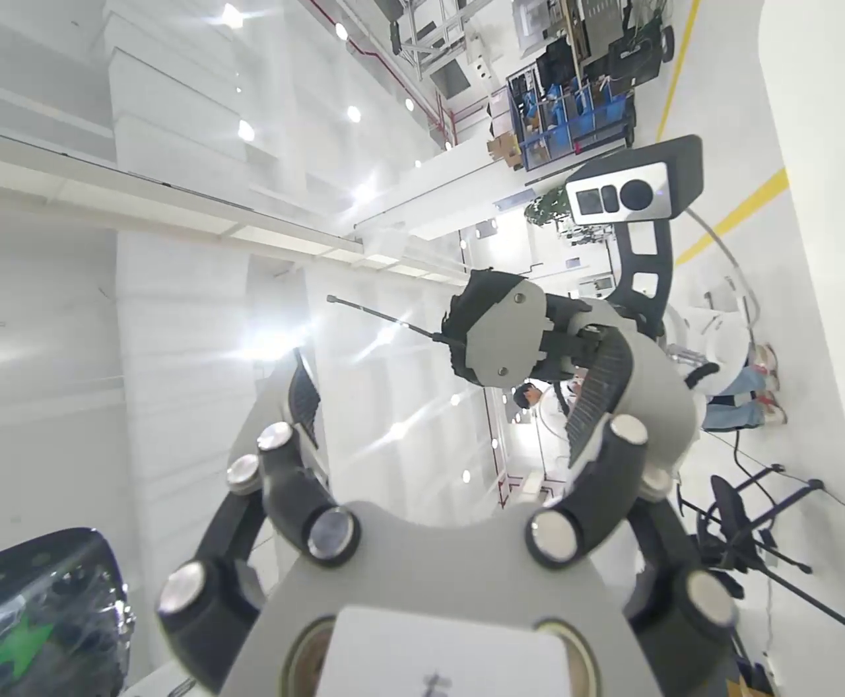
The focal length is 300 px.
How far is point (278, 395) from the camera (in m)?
0.09
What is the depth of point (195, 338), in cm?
379.5
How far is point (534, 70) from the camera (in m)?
4.01
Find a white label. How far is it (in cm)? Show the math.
Position in the image: (379, 652)
Edge pixels: (328, 651), (565, 651)
Span in the image = 565 − 328 = 237 px
Real span ≈ 3.6 cm
Distance = focal length × real span ÷ span in the image = 300 × 3.6 ÷ 237 = 4.6 cm
